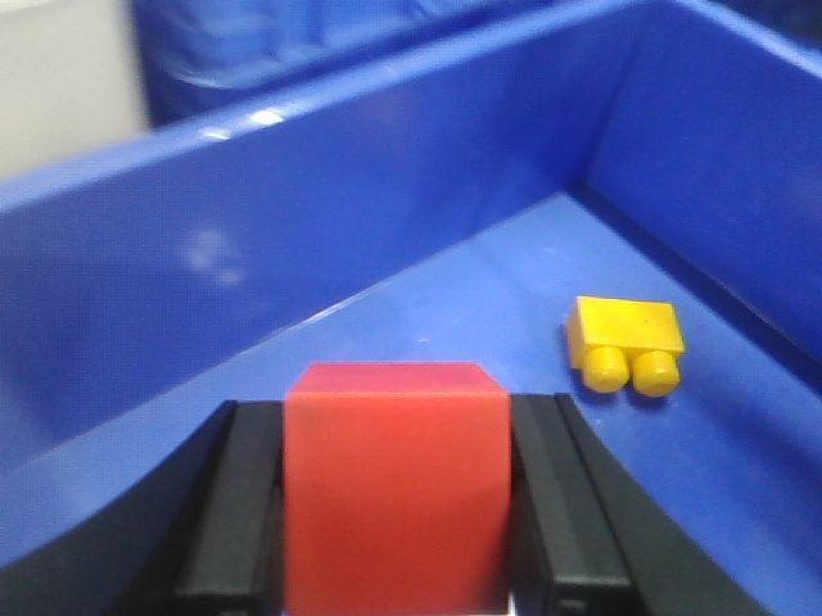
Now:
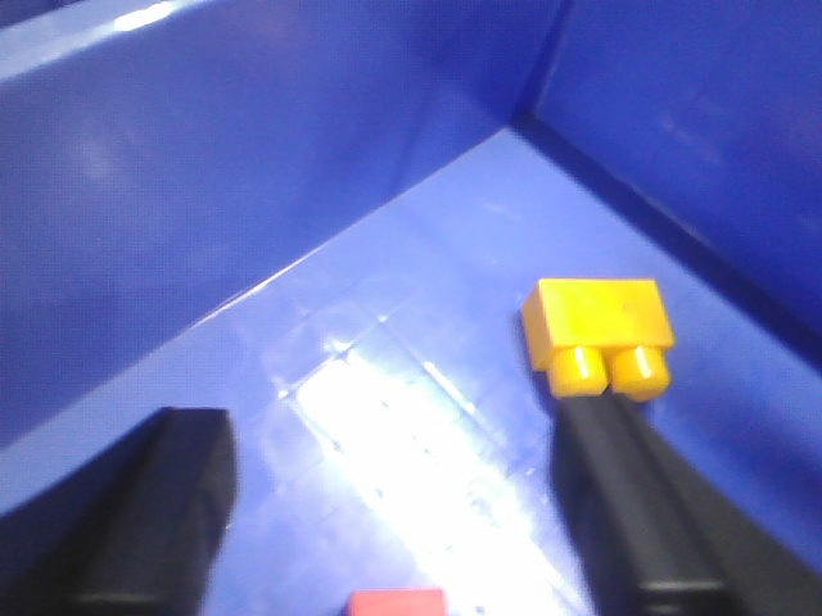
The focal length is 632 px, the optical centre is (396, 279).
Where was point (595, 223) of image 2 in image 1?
[632, 267]
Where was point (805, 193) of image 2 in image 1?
[796, 242]
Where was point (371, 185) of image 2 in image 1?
[453, 225]
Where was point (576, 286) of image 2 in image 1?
[607, 304]
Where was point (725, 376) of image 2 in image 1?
[733, 388]
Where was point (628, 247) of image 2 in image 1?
[659, 286]
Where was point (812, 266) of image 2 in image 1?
[808, 303]
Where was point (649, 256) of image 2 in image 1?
[676, 294]
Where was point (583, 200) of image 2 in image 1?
[623, 250]
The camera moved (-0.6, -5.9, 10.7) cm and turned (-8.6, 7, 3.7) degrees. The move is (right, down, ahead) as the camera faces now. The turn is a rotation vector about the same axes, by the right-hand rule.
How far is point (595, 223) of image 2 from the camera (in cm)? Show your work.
In image 1: (632, 267)
Lens distortion: small
Corrected for the turn = (632, 267) rotated by (8.6, -7, -3.7) degrees = (546, 161)
Shift in y = 161 - 223 = -62 px
Pixels from centre = 161 - 279 = -118 px
Depth = (focal length * move down - pixels from centre * move ahead) / shift = (632 * (-5.9) - (-118) * 10.7) / (-62) = (-3728.8 - (-1262.6)) / (-62) = -2466.2 / (-62) = 39.8 cm
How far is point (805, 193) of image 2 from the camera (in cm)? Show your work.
In image 1: (796, 242)
Lens distortion: small
Corrected for the turn = (796, 242) rotated by (8.6, -7, -3.7) degrees = (697, 128)
Shift in x = 697 - 805 = -108 px
Pixels from centre = 697 - 396 = 301 px
Depth = (focal length * move right - pixels from centre * move ahead) / shift = (632 * (-0.6) - 301 * 10.7) / (-108) = (-379.2 - 3220.7) / (-108) = -3599.9 / (-108) = 33.3 cm
